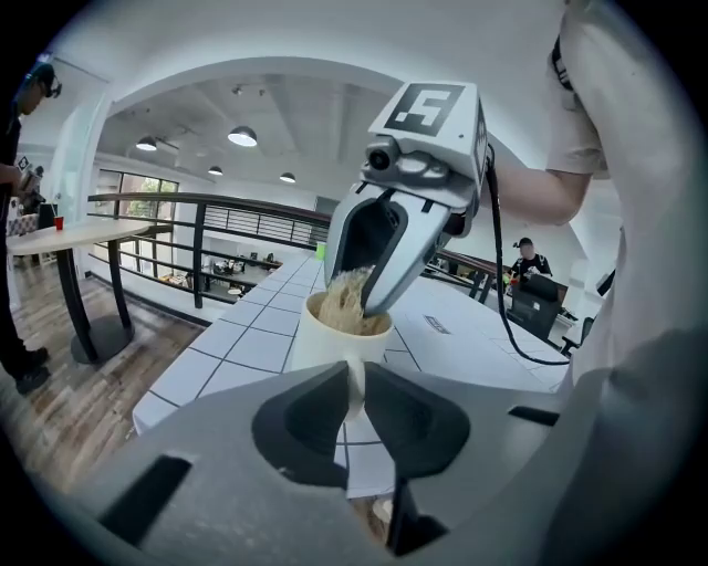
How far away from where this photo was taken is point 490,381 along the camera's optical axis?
8.39 inches

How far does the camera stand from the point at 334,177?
5923 millimetres

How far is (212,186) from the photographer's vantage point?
4.89 m

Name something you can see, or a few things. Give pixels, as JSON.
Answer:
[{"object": "white cup", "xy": [323, 353]}]

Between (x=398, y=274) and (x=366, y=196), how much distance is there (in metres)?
0.08

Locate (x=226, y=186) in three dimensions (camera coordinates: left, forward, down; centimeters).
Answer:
(502.0, 506.7, -371.1)

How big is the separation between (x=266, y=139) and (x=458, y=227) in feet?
22.05

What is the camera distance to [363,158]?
5038 mm

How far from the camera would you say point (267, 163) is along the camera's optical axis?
5068 millimetres

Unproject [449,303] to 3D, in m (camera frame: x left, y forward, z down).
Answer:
(-0.393, 0.636, 0.094)

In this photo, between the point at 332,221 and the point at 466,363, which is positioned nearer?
the point at 332,221

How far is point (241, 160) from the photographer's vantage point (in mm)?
4749

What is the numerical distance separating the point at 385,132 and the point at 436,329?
39.4 cm

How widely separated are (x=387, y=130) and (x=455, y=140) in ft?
0.18

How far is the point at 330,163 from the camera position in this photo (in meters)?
5.62

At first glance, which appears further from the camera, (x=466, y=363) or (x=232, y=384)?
(x=466, y=363)

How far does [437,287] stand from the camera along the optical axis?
89.3cm

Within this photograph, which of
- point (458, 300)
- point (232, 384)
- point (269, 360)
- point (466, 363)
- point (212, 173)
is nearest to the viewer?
point (232, 384)
